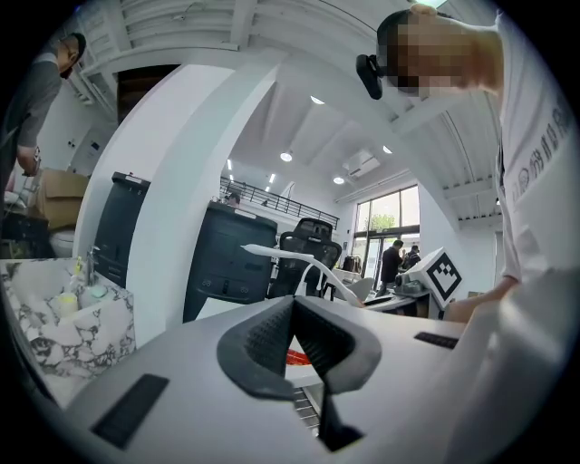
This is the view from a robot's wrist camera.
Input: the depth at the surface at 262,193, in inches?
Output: 238.2 in
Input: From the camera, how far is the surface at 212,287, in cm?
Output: 70.6 cm
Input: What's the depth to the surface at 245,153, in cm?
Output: 543.8 cm
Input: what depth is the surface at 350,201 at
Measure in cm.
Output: 701.5 cm
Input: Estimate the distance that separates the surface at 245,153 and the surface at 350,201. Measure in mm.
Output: 5781 mm
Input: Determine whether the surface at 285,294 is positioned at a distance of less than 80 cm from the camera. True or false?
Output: false
